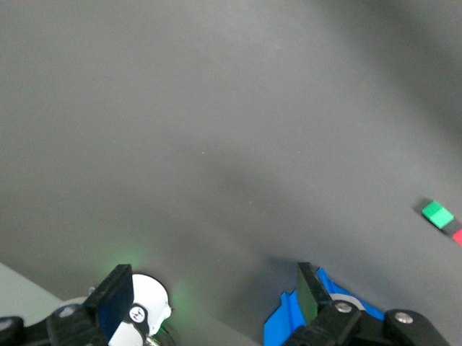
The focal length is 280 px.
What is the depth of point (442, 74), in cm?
53.6
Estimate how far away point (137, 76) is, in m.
0.59
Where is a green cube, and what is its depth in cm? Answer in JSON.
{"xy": [438, 215], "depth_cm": 60.1}
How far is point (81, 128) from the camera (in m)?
0.64
